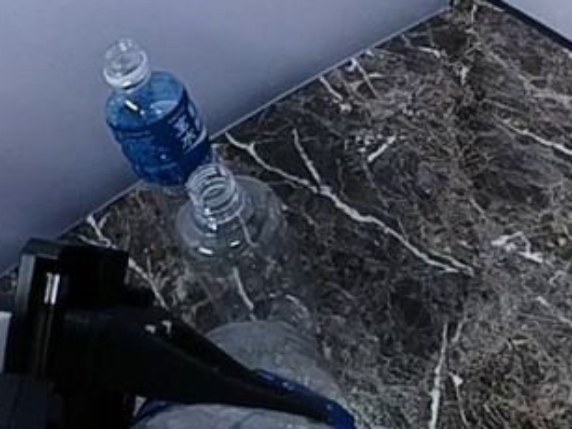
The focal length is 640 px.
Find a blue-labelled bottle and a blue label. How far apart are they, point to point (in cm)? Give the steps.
Blue-labelled bottle: at (153, 116), depth ≈ 42.6 cm
Blue label: at (170, 148), depth ≈ 44.3 cm
Difference across the image ≈ 2.1 cm
Depth difference = 44.3 - 42.6 = 1.7 cm
Straight-line distance = √(difference across the image² + depth difference²) = √(2.1² + 1.7²) = 2.7 cm
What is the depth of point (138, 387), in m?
0.18
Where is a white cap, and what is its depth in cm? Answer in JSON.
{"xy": [127, 68], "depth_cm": 40.8}
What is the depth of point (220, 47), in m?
0.62
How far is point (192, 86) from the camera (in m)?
0.63
